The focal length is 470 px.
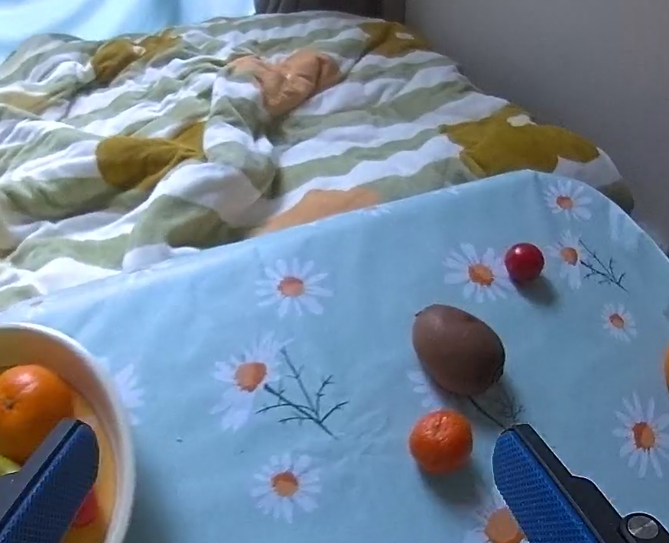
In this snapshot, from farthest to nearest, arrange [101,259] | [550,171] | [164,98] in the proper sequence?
[164,98]
[550,171]
[101,259]

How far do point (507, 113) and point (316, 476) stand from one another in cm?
68.0

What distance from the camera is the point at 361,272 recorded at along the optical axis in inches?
13.76

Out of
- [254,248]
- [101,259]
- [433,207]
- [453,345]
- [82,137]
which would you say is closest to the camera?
[453,345]

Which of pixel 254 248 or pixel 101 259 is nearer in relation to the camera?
pixel 254 248

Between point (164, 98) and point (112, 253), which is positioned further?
point (164, 98)

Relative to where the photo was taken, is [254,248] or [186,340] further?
[254,248]

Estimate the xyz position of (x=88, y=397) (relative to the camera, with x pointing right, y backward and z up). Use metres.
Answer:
(-0.148, -0.250, -0.076)

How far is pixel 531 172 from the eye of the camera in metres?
0.460

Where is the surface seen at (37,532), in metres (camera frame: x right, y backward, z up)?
(-0.057, -0.068, -0.051)

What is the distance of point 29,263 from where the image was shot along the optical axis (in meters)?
0.541

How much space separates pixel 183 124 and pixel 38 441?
2.215ft

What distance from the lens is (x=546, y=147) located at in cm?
62.4

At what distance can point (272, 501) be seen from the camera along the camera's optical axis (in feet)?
0.777

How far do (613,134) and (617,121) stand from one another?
0.105 feet

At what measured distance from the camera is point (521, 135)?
0.646 meters

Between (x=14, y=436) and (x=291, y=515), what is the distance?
157 millimetres

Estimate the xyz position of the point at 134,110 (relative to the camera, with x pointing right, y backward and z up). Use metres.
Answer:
(-0.379, -0.815, 0.316)

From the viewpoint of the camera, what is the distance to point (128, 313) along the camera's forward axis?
308mm

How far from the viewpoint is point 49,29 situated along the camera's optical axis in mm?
1078

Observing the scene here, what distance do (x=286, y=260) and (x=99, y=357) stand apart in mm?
153

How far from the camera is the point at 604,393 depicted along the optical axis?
0.295 metres

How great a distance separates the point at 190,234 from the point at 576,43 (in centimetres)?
84.4
